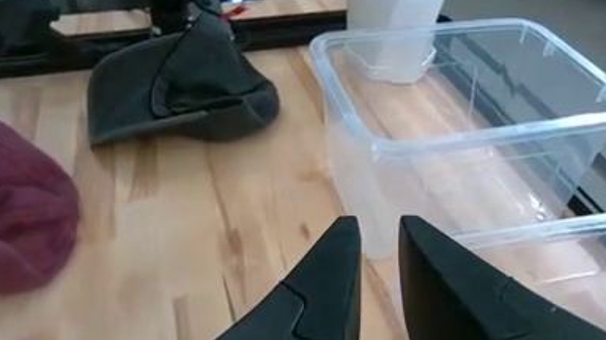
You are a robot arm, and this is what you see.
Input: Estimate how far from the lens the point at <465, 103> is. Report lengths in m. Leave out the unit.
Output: 0.68
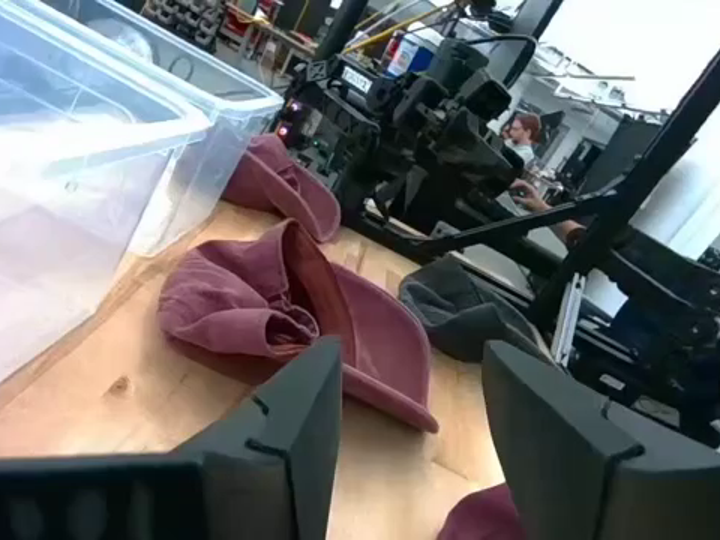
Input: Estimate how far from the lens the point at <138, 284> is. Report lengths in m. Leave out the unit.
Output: 0.37
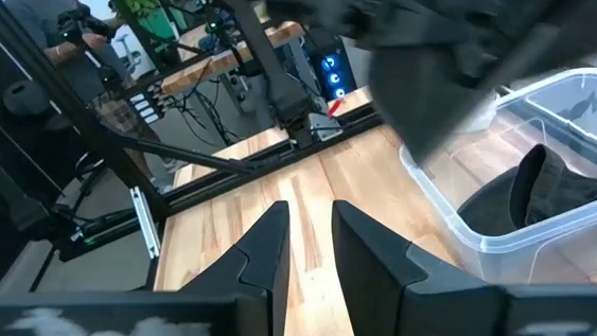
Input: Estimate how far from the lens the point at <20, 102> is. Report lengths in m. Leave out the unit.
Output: 2.78
